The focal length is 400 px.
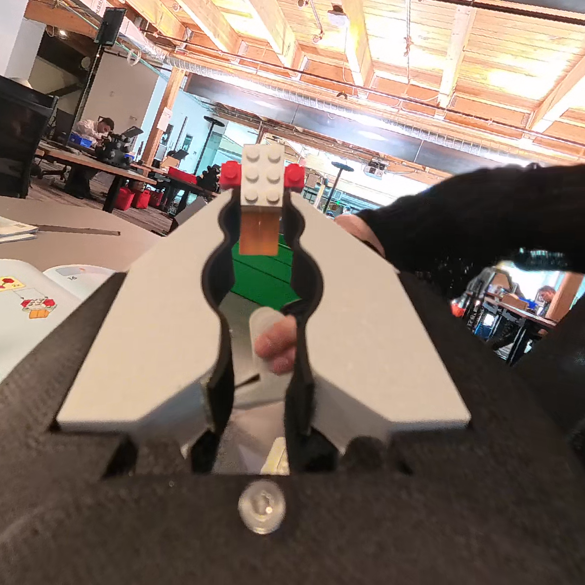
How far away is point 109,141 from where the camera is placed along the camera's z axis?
3.280 meters

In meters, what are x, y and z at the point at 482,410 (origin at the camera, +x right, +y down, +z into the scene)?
(0.031, 0.018, 0.072)

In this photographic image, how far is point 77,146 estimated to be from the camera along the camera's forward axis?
14.500 feet

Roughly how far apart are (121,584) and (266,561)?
0.053 ft

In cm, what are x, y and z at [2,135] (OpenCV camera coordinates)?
(-142.7, -77.9, 176.0)

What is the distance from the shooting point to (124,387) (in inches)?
2.76

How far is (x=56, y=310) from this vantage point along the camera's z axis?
0.312m

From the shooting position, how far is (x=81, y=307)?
0.083m

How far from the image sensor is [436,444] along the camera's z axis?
2.64 inches

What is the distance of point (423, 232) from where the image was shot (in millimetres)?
426

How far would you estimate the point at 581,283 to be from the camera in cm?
525.0

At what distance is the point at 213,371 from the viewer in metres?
0.073

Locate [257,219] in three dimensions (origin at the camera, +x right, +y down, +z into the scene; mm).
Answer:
(-14, -29, 145)
